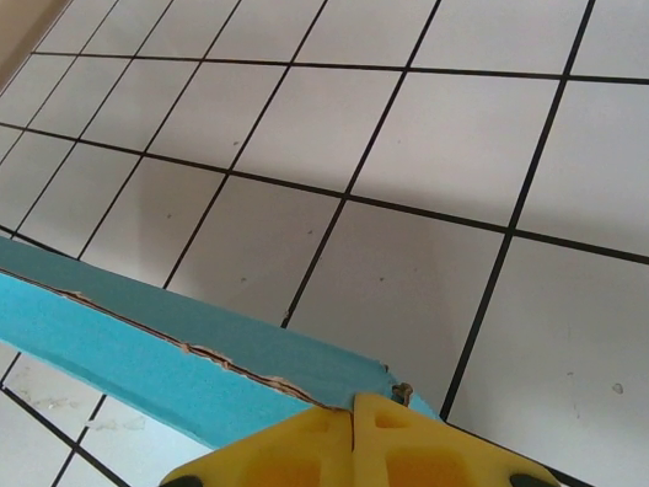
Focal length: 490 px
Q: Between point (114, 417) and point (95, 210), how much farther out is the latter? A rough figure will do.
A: 102mm.
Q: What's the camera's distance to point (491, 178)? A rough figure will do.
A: 259mm.
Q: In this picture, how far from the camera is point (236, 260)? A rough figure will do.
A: 310mm.
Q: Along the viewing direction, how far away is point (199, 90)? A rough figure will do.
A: 412mm.
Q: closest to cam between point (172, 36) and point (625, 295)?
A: Point (625, 295).
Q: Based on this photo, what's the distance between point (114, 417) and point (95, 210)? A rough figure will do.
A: 176mm.
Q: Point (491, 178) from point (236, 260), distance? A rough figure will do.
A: 161mm.
